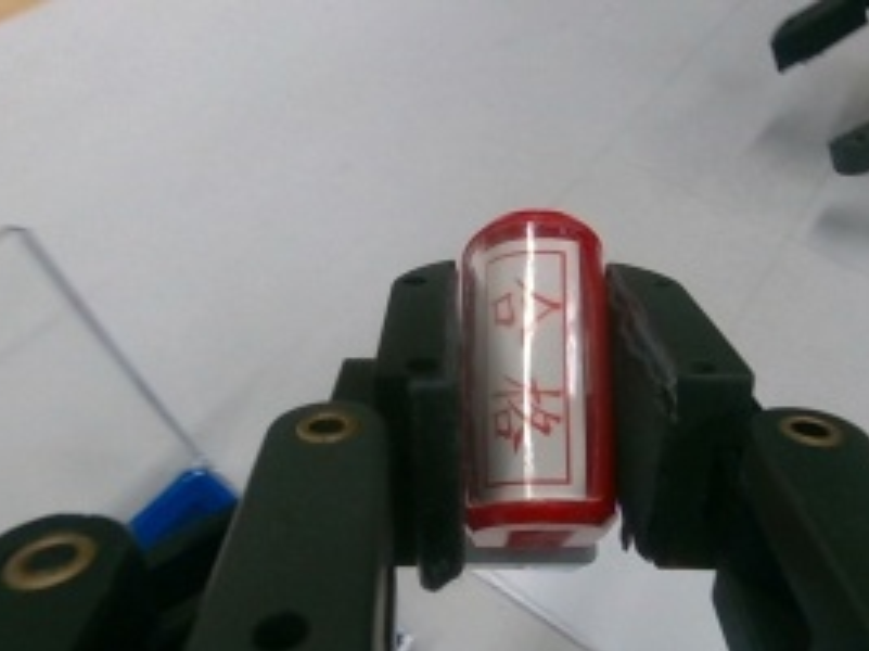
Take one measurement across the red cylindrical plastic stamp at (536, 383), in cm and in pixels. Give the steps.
Physical size ≈ 5.0 cm
Endpoints: (531, 212), (541, 547)
Apparent size = √((541 − 531)² + (547 − 212)²) = 335 px
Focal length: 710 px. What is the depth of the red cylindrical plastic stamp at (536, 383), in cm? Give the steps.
Distance = focal length × physical size ÷ apparent size = 710 × 5.0 ÷ 335 = 10.6 cm
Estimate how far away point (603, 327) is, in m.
0.107
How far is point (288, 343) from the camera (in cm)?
26.1
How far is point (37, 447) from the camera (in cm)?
23.3
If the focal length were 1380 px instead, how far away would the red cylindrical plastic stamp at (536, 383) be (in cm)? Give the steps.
Distance = focal length × physical size ÷ apparent size = 1380 × 5.0 ÷ 335 = 20.6 cm
